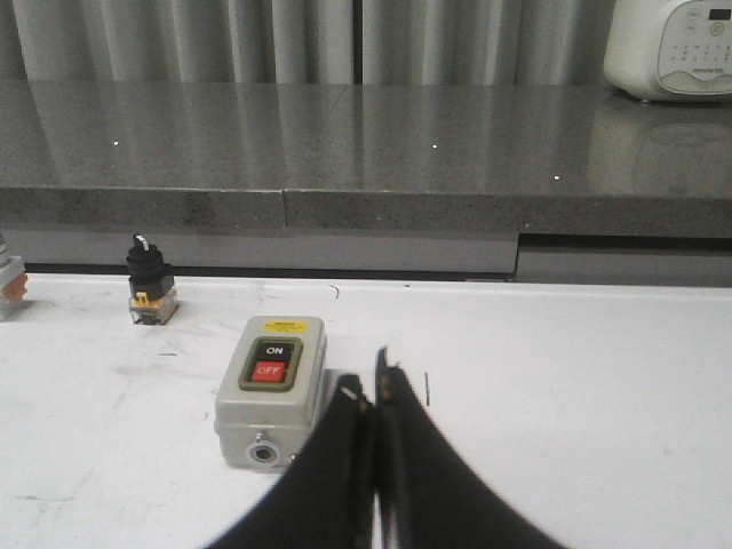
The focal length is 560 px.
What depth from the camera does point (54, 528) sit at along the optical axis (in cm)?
30.7

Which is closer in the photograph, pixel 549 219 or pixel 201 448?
pixel 201 448

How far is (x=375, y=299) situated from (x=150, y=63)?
84.0 cm

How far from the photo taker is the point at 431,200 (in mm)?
512

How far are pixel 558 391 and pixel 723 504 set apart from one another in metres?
0.117

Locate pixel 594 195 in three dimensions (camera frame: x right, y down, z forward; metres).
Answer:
(0.205, -0.059, 0.501)

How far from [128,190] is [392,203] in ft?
0.801

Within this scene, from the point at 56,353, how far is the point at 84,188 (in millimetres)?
160

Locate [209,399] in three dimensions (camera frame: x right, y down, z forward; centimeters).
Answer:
(-10.9, 9.8, 40.2)

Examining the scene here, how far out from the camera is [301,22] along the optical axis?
1.049 meters

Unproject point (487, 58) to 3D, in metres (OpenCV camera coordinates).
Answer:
(0.230, -0.372, 1.040)

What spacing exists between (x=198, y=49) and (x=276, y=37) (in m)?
0.153

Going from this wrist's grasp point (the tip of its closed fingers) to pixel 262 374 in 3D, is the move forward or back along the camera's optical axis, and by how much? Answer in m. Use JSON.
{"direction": "forward", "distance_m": 0.225}

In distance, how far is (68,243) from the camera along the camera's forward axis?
0.569 metres

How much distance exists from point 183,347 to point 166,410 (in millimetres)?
76

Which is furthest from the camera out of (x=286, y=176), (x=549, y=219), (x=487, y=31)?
(x=487, y=31)

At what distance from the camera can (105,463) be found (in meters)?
0.349

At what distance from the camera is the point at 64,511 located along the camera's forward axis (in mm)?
317

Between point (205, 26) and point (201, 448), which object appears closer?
point (201, 448)

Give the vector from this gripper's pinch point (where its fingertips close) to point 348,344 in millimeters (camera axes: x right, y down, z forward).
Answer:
(-15, 37, 346)

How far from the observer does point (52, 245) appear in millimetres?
571

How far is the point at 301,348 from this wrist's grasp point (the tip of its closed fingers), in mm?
256

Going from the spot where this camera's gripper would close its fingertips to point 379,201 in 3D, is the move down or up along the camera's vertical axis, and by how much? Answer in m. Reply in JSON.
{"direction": "up", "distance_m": 0.087}

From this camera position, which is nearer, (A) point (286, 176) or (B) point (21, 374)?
(B) point (21, 374)

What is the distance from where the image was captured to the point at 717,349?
1.484ft

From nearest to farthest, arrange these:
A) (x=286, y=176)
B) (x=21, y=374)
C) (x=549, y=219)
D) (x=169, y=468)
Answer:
(x=169, y=468) < (x=21, y=374) < (x=549, y=219) < (x=286, y=176)

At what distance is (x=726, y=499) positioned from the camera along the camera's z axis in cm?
32.1
